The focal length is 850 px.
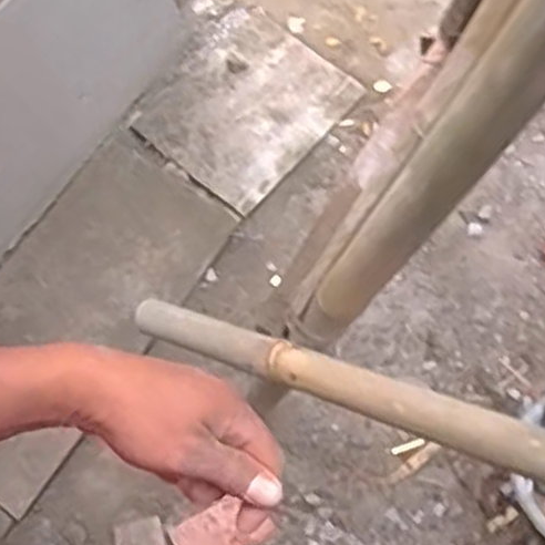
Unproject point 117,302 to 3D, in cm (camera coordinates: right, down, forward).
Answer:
(-27.1, 5.4, 148.7)

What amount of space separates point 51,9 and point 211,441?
906mm

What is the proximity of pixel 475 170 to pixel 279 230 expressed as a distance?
918 millimetres

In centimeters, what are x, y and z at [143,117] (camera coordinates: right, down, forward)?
(-25.6, -30.6, 166.2)

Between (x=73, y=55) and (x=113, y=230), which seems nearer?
(x=73, y=55)

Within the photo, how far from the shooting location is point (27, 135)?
4.345 feet

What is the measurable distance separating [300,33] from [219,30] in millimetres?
172

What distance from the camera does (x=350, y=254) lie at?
35.85 inches

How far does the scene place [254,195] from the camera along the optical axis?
1.622m

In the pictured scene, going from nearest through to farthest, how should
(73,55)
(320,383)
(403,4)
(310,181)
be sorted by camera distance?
(320,383) < (73,55) < (310,181) < (403,4)

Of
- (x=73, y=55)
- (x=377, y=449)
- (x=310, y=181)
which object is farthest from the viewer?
(x=310, y=181)

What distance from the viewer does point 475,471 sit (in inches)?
59.19

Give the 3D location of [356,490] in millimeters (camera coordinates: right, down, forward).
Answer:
(133, 356, 1484)

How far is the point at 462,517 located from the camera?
58.06 inches

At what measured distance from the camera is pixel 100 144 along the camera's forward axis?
1.596 metres

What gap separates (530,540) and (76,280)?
0.850m

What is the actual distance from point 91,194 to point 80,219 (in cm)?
5.4

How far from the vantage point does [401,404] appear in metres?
0.969

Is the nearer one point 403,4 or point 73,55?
point 73,55

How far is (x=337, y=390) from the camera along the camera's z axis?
103.0cm

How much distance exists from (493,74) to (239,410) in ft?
0.963

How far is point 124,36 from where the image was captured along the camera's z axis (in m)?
1.448

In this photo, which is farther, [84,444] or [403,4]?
[403,4]
